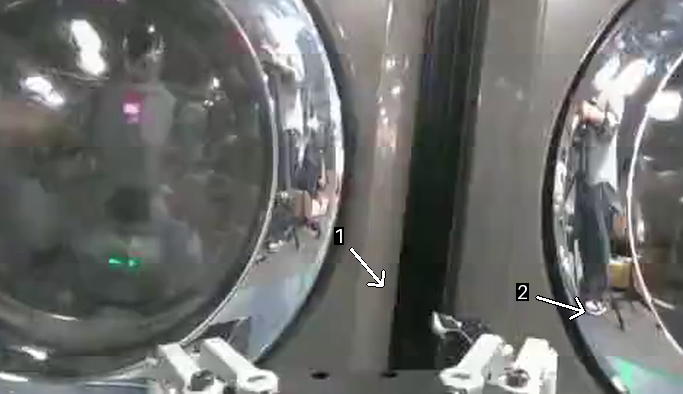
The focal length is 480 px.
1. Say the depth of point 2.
20.3 inches
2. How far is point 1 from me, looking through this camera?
21.1 inches
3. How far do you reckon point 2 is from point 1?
8.4 inches
